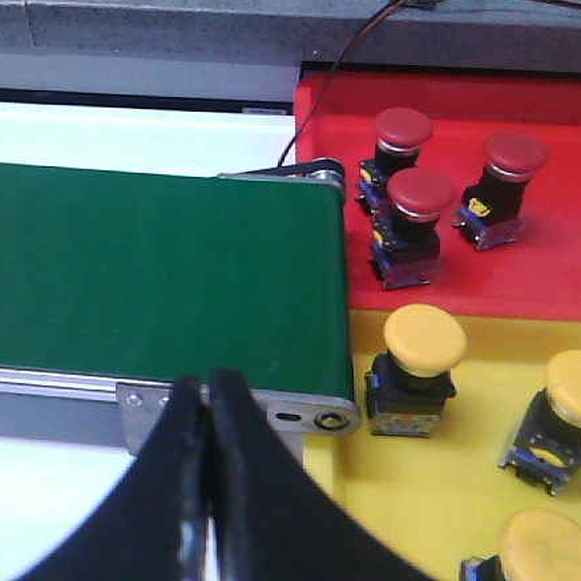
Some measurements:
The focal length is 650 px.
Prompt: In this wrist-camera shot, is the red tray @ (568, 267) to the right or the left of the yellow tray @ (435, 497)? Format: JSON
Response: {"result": "right"}

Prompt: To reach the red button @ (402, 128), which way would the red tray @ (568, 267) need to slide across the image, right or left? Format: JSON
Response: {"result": "left"}

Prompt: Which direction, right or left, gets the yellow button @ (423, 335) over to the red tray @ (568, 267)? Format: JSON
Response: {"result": "right"}

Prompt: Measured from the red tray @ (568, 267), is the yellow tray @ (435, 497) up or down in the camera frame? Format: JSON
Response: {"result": "down"}

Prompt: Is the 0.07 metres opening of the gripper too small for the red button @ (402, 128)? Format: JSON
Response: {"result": false}

